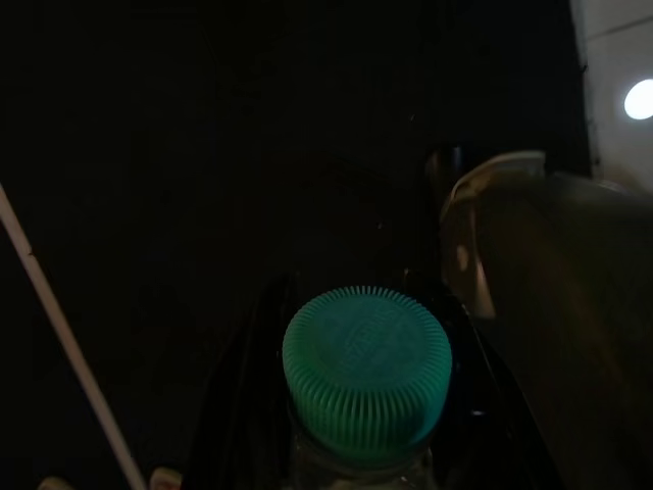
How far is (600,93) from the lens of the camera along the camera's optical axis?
1.858 ft

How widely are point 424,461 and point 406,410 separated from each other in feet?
0.05

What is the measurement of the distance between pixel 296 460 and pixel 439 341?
1.31 inches

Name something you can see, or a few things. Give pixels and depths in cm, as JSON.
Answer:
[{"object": "green ribbed cap", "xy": [367, 372], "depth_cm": 6.6}]

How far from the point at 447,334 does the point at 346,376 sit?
2.3cm

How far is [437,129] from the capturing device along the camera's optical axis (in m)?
0.59

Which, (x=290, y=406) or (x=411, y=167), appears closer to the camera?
(x=290, y=406)

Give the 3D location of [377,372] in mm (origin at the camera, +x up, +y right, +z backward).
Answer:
(-20, 8, -66)

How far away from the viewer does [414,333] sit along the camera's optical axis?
0.07m

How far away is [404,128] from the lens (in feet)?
1.95

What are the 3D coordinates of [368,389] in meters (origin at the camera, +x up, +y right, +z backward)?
(-0.022, 0.007, -0.064)

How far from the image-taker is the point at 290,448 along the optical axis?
0.07 metres

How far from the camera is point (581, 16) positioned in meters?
0.55

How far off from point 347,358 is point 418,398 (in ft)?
0.04

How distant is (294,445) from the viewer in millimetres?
72

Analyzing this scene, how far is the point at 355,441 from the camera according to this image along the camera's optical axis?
64mm
